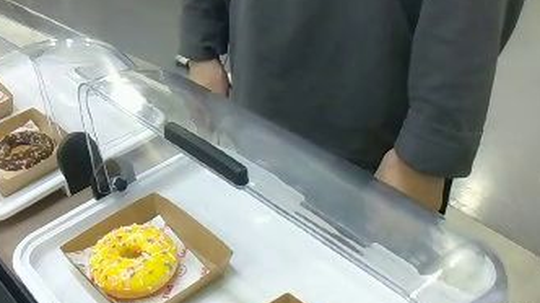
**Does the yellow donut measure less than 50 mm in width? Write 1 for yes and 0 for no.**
0

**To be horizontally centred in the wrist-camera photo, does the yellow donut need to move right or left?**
Right

